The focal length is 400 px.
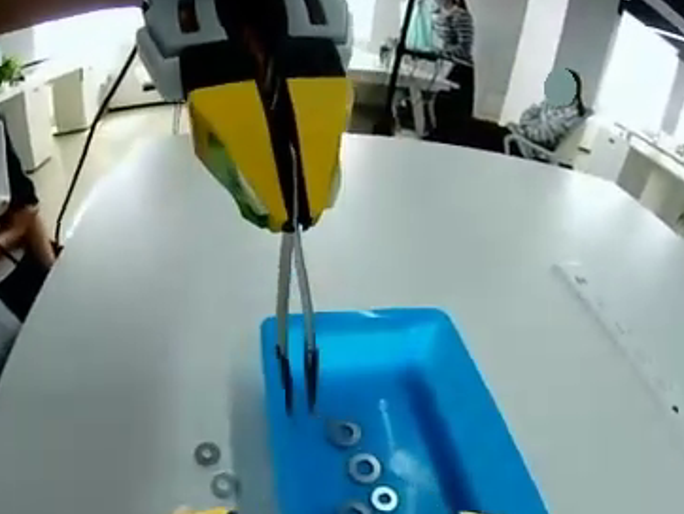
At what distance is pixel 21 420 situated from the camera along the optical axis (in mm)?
192

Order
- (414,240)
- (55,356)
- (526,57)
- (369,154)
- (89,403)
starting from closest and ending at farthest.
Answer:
(89,403), (55,356), (414,240), (369,154), (526,57)

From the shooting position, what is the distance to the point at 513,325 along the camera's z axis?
0.338 metres

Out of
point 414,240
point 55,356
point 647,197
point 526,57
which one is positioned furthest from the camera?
point 526,57

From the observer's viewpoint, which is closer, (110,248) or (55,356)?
(55,356)

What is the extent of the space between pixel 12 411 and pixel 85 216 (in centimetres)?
29.0

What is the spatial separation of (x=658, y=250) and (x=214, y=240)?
2.515 ft

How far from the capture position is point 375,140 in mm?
758

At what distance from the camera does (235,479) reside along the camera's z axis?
7.57 inches

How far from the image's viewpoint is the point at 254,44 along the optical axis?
13.3 cm

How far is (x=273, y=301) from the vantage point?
0.325 metres

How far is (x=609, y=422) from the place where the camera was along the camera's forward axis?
0.252 m

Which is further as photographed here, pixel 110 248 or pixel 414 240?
pixel 414 240

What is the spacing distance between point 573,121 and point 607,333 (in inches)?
79.99

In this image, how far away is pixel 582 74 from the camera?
3331mm

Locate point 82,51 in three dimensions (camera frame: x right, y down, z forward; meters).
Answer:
(-2.613, -2.285, 3.094)

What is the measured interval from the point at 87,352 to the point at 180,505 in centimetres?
14.7

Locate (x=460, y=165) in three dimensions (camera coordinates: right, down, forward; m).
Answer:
(0.216, -0.177, 0.712)

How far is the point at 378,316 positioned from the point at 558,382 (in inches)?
6.75

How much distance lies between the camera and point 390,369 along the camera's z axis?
267 millimetres

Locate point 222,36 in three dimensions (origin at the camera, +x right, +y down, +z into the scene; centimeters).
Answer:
(-3.9, -7.5, 11.5)

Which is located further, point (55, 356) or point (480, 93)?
point (480, 93)

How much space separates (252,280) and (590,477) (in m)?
0.317
